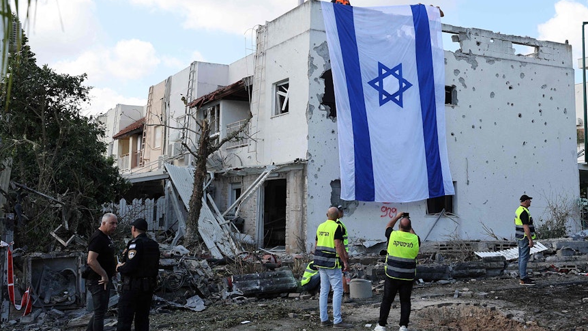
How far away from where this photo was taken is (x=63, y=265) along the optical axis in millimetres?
10554

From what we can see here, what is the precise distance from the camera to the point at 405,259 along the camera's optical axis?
8257 millimetres

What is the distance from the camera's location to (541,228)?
21076 mm

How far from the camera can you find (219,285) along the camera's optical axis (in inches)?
495

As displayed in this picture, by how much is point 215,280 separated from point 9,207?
4399 mm

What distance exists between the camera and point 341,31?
60.7 feet

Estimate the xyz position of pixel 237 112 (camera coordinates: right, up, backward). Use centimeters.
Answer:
(-208, 194, -2218)

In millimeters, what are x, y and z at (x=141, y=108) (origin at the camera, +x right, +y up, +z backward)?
(-8597, 3231, -33824)

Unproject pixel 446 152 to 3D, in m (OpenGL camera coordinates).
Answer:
(4.96, 0.42, -19.74)

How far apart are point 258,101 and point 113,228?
1294 cm

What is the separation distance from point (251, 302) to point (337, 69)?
868 centimetres

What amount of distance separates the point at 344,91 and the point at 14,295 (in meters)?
11.3

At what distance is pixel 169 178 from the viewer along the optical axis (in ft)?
66.1

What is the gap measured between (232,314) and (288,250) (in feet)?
26.4

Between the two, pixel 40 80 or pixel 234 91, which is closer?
pixel 40 80

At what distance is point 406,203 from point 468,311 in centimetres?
985

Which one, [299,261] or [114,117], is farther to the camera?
[114,117]

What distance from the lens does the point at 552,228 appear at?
2124 cm

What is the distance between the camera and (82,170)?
15882 mm

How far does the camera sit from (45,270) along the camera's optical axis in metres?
10.4

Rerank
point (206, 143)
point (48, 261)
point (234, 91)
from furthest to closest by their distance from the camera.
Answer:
point (234, 91)
point (206, 143)
point (48, 261)

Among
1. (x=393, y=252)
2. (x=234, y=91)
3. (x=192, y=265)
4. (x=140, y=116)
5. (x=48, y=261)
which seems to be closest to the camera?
(x=393, y=252)

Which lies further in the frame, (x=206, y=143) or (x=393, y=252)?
(x=206, y=143)
